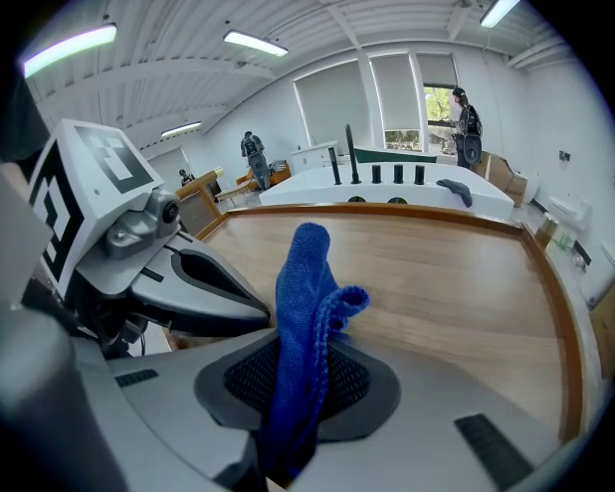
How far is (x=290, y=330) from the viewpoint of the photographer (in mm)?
83

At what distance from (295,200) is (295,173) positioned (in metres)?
3.28

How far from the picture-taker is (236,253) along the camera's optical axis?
24.3 cm

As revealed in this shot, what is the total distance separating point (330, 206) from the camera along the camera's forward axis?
248 mm

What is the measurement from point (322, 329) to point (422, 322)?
7.7 centimetres

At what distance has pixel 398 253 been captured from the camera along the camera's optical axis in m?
0.15

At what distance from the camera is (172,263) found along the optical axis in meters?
0.08

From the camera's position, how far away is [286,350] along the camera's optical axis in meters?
0.08

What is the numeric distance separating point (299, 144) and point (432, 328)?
4157 mm

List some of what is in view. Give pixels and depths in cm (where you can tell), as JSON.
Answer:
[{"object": "cloth", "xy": [307, 291], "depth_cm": 9.4}, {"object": "person", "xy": [466, 117]}]

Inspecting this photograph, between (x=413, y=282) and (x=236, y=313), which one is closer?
(x=236, y=313)

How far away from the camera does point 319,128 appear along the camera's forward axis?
305.8 centimetres

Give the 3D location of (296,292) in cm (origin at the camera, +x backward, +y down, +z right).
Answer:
(-9.3, 3.0, -0.7)

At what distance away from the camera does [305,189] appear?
33.37 inches

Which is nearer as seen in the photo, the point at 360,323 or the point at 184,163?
the point at 360,323

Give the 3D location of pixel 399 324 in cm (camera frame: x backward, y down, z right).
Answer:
(-9.5, 5.7, 6.9)

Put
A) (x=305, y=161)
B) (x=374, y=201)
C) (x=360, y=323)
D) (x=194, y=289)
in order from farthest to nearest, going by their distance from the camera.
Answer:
(x=305, y=161) > (x=374, y=201) > (x=360, y=323) > (x=194, y=289)

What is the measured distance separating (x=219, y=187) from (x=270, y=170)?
8.345 feet
